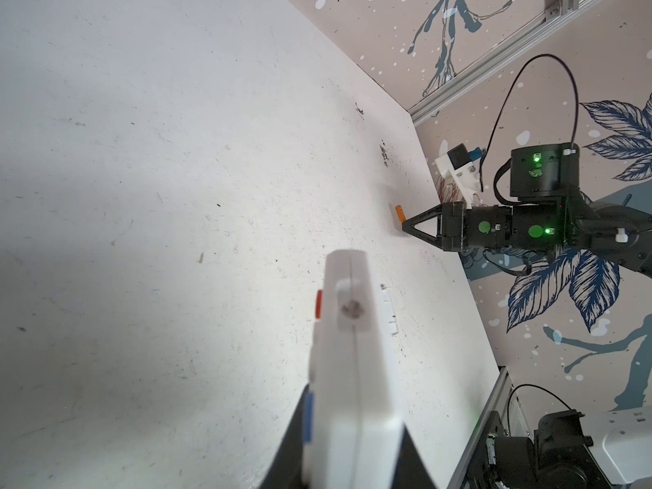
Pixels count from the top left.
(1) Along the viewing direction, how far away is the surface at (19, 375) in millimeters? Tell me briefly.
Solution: About 134 millimeters from the camera.
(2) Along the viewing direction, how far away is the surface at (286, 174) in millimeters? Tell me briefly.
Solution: About 309 millimeters from the camera.
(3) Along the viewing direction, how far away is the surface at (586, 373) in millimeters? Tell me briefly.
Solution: About 579 millimeters from the camera.
